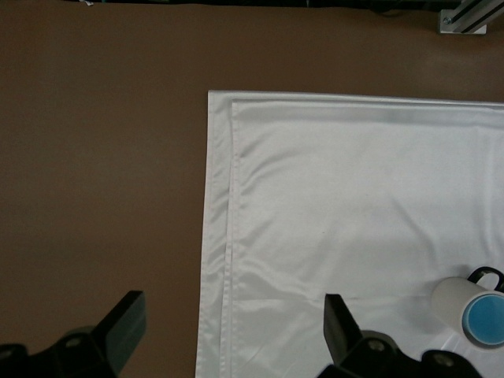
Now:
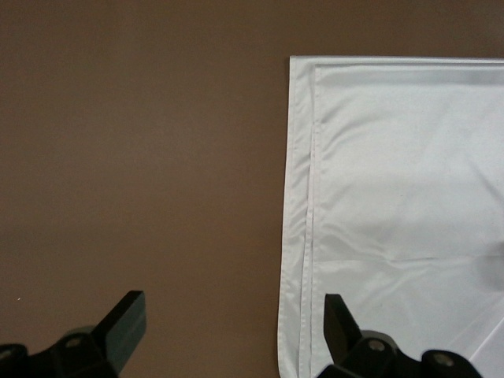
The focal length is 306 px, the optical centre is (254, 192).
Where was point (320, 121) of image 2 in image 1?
[239, 155]
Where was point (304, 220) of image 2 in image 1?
[223, 256]
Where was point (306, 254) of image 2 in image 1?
[225, 292]
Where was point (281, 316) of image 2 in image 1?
[199, 359]
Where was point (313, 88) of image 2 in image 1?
[231, 122]
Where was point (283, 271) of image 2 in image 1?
[201, 309]
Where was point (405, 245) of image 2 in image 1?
[328, 284]
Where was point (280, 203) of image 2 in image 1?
[198, 238]
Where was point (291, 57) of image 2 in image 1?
[209, 92]
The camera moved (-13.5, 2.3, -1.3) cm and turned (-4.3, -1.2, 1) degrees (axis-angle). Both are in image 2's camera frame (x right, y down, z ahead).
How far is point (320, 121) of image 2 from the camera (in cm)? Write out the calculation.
Same point in image 1: (239, 155)
Lens distortion: small
Corrected for the turn = (239, 155) rotated by (4.3, 1.2, -1) degrees = (244, 132)
Parallax in x = 244 - 320 = -76 px
Pixels from centre = 244 - 254 = -10 px
Depth = (focal length * move right - pixels from centre * move ahead) / parallax = (306 * (-13.5) - (-10) * (-1.3)) / (-76) = (-4131 - 13) / (-76) = -4144 / (-76) = 54.5 cm
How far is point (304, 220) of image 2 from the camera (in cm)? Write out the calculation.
Same point in image 1: (223, 256)
Lens distortion: small
Corrected for the turn = (223, 256) rotated by (4.3, 1.2, -1) degrees = (231, 233)
Parallax in x = 231 - 304 = -73 px
Pixels from centre = 231 - 254 = -23 px
Depth = (focal length * move right - pixels from centre * move ahead) / parallax = (306 * (-13.5) - (-23) * (-1.3)) / (-73) = (-4131 - 29.9) / (-73) = -4160.9 / (-73) = 57.0 cm
